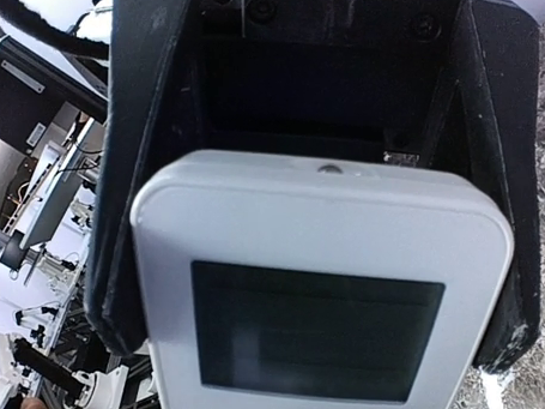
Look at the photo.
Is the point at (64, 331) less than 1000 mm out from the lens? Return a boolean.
False
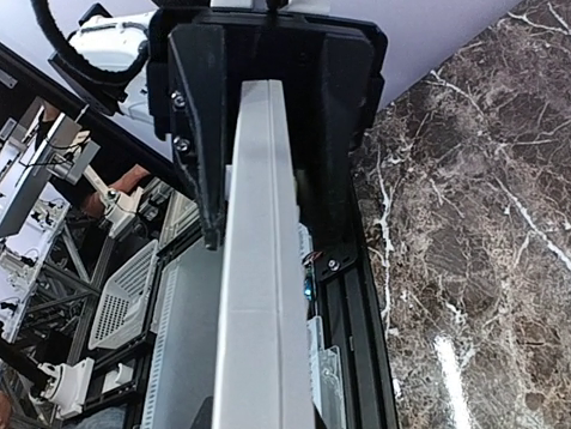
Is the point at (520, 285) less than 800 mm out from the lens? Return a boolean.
True
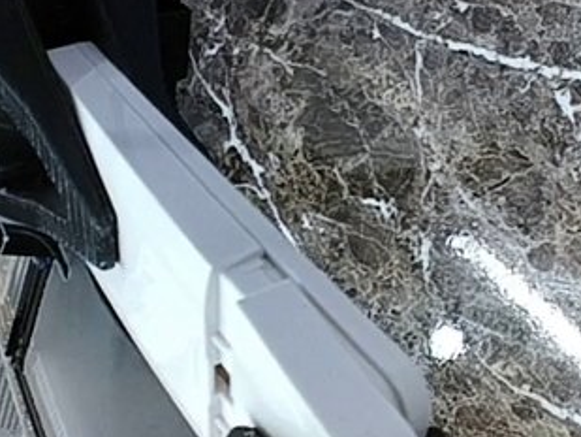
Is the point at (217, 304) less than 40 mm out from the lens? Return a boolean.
False
